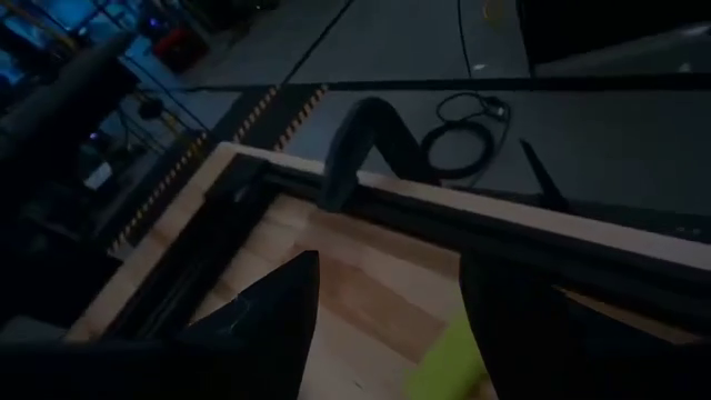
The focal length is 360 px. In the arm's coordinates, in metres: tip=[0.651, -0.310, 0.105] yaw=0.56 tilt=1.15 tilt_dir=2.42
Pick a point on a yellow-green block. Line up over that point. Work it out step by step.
Yellow-green block: pixel (450, 356)
Where the gripper would land: (484, 346)
Error right in the picture: about -0.017 m
Error up in the picture: about -0.001 m
Picture right, in the arm's axes = (cos(yaw), sin(yaw)) = (cos(0.56), sin(0.56)) = (0.847, 0.531)
Picture up, in the arm's axes = (-sin(yaw), cos(yaw)) = (-0.531, 0.847)
Move = error right * picture right + error up * picture up = -0.017 * (0.847, 0.531) + (-0.001) * (-0.531, 0.847) = (-0.014, -0.010) m
New position = tip + move = (0.651, -0.310) + (-0.014, -0.010) = (0.637, -0.320) m
Distance to move = sqrt((-0.014)^2 + (-0.010)^2) = 0.017 m
Lined up before moving (within 0.02 m)? 0.017 < 0.02, so yes
